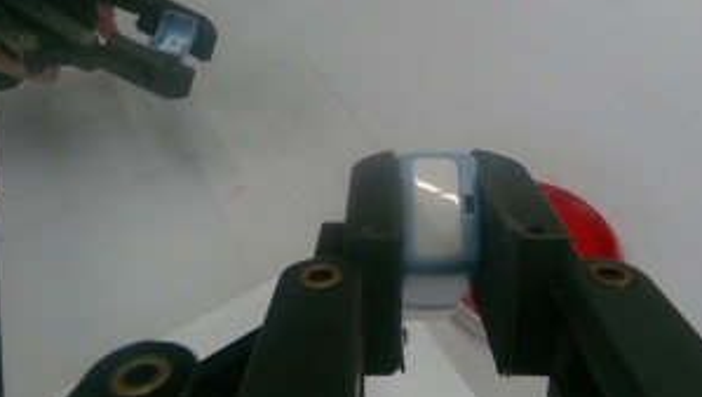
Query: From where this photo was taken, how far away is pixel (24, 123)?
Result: Around 33.7 cm
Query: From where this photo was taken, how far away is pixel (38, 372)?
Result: Around 23.1 cm
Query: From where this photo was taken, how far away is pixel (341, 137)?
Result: Around 29.4 cm
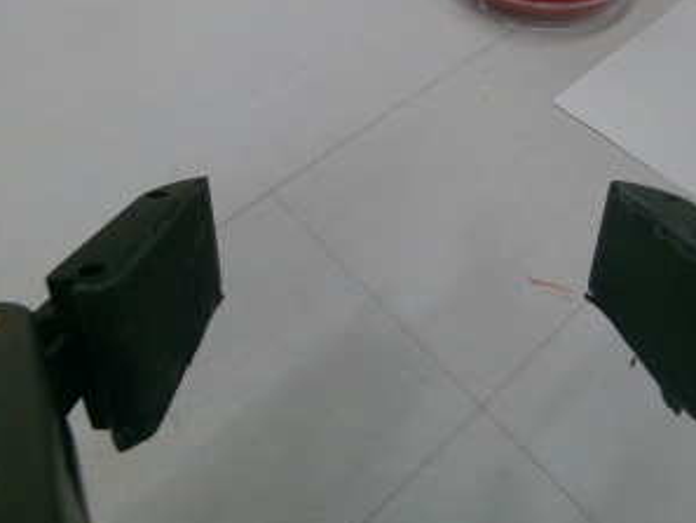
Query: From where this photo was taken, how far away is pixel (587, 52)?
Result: Around 19.1 cm
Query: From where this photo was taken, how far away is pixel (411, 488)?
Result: Around 12.1 cm
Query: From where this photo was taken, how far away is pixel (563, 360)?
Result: Around 13.4 cm
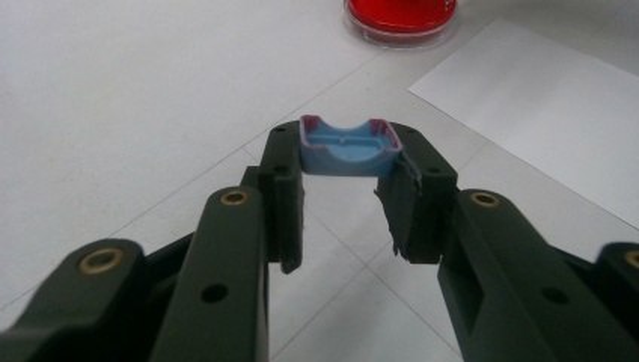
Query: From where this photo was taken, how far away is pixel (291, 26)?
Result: Around 24.1 cm
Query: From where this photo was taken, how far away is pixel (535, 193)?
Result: Around 15.9 cm
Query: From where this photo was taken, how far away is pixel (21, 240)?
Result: Around 15.3 cm
